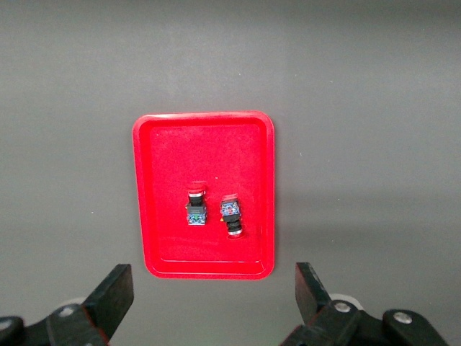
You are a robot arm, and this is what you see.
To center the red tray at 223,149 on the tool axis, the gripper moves 0.008 metres left and 0.080 metres up.
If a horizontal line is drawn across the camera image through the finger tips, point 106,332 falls below it.
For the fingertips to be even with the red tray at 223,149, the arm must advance 0.391 metres.
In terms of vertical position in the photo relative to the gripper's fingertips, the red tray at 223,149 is further up.
